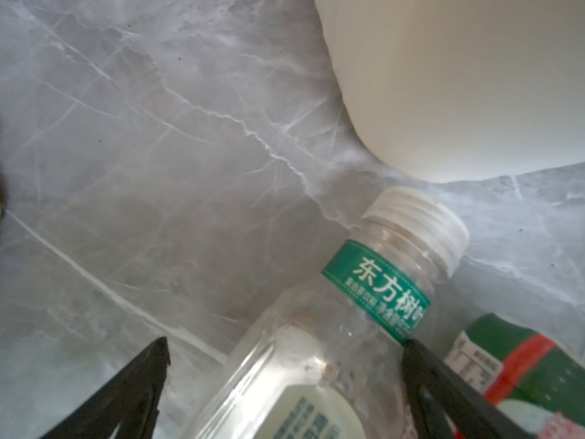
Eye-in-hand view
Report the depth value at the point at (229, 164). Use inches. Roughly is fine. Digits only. 5
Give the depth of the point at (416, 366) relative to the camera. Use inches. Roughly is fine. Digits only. 3
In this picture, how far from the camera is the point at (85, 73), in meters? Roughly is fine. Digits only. 0.14
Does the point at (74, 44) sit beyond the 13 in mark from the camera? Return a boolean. false
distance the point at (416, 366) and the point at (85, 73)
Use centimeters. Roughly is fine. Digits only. 21
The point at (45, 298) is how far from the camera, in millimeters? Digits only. 135
